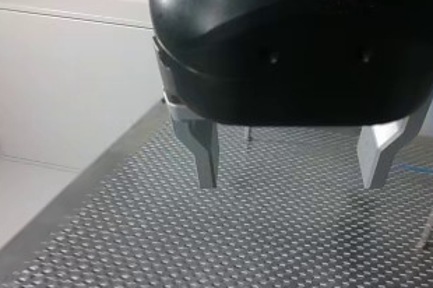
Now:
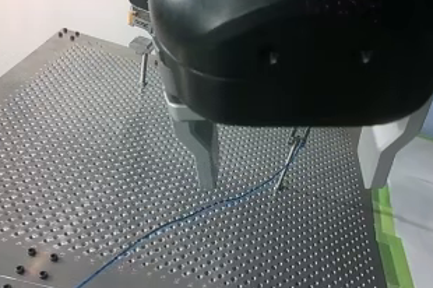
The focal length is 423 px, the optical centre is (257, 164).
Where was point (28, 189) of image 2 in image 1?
[140, 266]
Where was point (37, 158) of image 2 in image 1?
[148, 229]
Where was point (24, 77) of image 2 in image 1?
[132, 145]
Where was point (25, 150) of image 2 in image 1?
[136, 221]
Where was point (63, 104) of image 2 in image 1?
[172, 168]
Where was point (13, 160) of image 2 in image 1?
[123, 233]
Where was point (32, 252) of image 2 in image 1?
out of view
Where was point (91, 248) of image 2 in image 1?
out of view
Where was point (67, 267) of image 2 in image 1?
out of view
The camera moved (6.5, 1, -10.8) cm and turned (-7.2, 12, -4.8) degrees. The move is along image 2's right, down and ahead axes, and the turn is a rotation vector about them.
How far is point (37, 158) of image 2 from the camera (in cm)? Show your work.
Match in image 1: (148, 229)
Lens distortion: small
With the camera's turn undone = (148, 229) rotated by (7.2, -12, 4.8) degrees = (45, 164)
Disparity in x = 45 - 37 = 8 px, too small to triangulate
Estimated depth ≈ 71.3 cm
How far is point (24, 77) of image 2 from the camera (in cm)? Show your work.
Match in image 1: (132, 145)
Lens distortion: small
With the camera's turn undone = (132, 145) rotated by (7.2, -12, 4.8) degrees = (29, 71)
Disparity in y = 71 - 77 = -6 px, too small to triangulate
Estimated depth ≈ 87.9 cm
